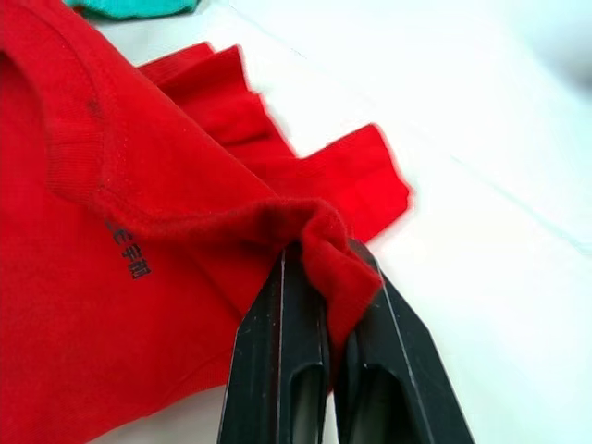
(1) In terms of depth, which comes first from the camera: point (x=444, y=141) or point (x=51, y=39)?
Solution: Should be point (x=51, y=39).
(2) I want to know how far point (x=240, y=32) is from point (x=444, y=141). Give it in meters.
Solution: That's roughly 0.202 m.
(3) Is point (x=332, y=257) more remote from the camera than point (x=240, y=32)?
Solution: no
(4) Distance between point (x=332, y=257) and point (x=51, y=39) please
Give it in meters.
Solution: It comes to 0.144 m.
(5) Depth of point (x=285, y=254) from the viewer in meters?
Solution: I'd say 0.073 m.
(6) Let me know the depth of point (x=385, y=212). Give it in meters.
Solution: It's about 0.170 m away.
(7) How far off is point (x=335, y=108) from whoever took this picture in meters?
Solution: About 0.235 m from the camera.
